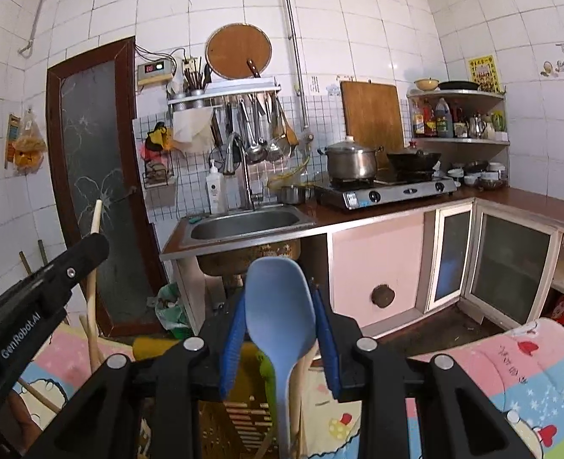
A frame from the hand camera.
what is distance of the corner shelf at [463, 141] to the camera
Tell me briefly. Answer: Maybe 1.30 meters.
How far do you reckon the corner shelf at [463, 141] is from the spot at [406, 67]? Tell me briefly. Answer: Around 0.68 meters, point to point.
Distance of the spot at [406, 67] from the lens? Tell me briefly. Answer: 1.47 meters, roughly.
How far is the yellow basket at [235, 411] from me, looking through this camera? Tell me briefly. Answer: The camera is 0.17 meters from the yellow basket at [235, 411].
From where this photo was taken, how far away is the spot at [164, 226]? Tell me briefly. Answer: 1.38 meters.
